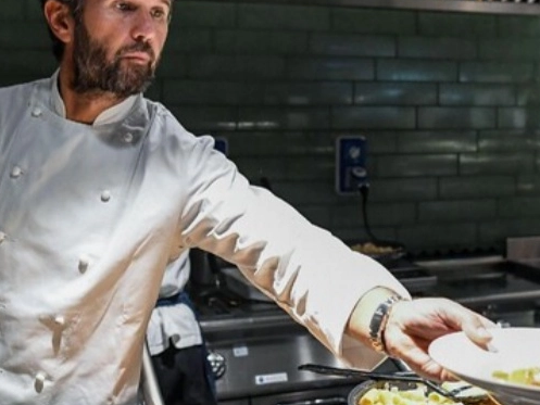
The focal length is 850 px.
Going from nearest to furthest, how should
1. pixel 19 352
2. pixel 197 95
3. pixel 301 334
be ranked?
1. pixel 19 352
2. pixel 301 334
3. pixel 197 95

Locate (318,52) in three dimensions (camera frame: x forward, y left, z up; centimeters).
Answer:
(385, -22, 68)

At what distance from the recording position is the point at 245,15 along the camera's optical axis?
12.2 feet

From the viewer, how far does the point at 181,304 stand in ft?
9.26

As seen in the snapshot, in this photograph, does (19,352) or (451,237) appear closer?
(19,352)

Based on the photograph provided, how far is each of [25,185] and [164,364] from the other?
99cm

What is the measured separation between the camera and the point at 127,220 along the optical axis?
1903mm

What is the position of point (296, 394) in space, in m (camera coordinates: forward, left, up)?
(2.92, -0.09, -0.66)

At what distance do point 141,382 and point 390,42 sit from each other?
2374mm

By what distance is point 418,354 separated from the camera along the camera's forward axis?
1483 millimetres

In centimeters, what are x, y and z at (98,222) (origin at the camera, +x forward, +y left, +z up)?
(191, 38, -4)

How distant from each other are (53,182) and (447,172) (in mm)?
2555

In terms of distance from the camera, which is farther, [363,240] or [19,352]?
[363,240]

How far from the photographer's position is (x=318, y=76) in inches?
152

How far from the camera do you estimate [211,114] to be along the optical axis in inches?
147

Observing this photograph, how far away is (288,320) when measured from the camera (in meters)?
3.01

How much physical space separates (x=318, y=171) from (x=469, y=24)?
1.06 m

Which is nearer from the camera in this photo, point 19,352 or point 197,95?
point 19,352

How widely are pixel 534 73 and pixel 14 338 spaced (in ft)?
10.4

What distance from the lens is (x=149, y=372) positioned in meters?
2.14

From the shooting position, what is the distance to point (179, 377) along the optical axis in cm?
269

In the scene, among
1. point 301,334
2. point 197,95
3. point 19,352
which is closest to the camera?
point 19,352

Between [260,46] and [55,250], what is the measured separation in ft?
6.81
